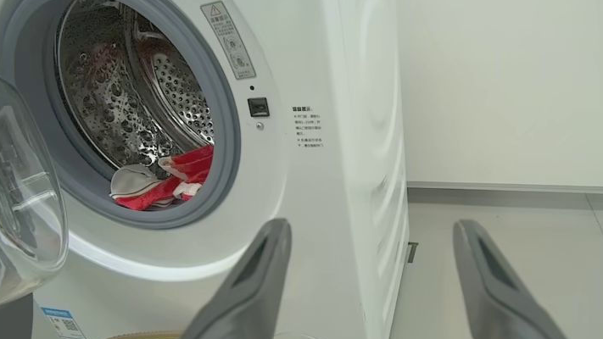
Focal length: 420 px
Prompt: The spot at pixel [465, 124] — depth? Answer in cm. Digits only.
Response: 94.4

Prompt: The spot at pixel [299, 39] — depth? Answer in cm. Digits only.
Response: 40.9

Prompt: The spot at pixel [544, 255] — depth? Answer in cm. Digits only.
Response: 83.0

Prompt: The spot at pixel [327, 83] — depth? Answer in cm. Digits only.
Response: 41.8

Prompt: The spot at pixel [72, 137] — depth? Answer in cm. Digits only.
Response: 63.5

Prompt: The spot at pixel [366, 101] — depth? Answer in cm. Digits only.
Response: 52.1

